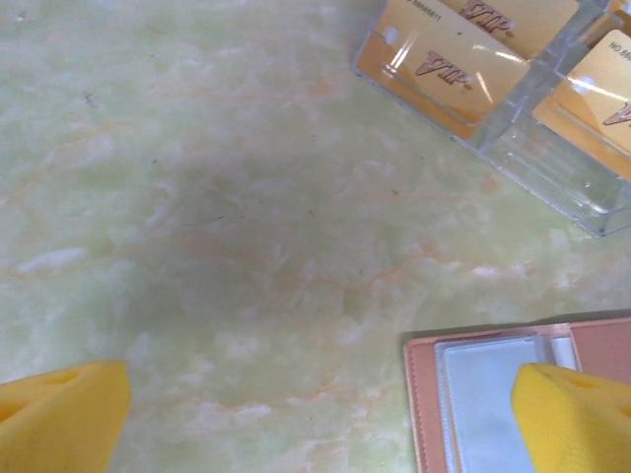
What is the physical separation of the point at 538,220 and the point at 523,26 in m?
0.12

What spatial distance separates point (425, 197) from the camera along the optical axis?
9.27 inches

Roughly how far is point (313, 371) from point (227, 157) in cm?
12.6

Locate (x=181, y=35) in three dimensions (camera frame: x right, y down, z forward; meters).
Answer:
(-0.081, -0.121, 0.232)

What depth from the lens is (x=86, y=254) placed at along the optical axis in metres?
0.19

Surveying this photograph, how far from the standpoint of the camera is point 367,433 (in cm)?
19.8

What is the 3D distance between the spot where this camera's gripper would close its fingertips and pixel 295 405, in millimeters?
115

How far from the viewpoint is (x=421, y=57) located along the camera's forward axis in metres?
0.23

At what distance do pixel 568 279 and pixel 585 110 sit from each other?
3.98 inches

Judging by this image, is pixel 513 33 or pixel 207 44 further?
pixel 207 44

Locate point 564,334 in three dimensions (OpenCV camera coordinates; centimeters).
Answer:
(14.5, 5.7, 22.3)

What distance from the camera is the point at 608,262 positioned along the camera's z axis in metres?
0.25

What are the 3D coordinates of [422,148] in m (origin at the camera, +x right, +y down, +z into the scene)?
(0.067, -0.055, 0.243)

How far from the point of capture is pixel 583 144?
23.3 cm

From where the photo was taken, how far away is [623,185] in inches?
10.43

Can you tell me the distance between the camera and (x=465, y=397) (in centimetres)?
20.0

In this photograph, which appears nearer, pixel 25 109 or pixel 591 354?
pixel 25 109

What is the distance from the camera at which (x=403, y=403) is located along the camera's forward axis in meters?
0.20

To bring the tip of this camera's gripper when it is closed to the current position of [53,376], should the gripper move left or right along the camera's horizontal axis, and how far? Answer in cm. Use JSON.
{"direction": "left", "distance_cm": 5.6}

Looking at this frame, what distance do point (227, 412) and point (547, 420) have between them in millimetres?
150

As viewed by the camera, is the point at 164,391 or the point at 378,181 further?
the point at 378,181

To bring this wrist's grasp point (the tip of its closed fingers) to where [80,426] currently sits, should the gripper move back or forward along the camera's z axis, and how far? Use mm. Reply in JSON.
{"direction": "back", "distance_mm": 18}

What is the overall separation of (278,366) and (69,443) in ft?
0.43

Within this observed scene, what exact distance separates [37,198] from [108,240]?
0.04 m

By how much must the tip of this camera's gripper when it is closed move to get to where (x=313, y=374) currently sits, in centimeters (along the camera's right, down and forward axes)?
(-0.2, 4.2, 10.5)
